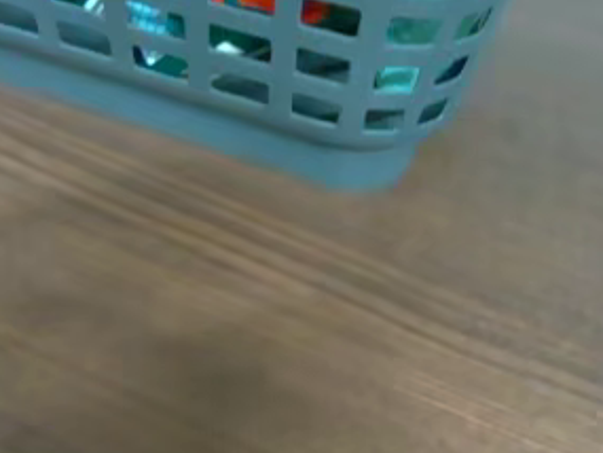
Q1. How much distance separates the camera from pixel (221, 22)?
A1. 260 mm

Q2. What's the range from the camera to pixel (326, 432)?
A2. 247 mm

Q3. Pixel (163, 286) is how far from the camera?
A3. 282 mm

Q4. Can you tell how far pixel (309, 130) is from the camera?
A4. 296 mm

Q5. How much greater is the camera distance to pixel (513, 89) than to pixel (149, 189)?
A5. 91 mm

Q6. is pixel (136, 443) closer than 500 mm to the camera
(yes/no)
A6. yes

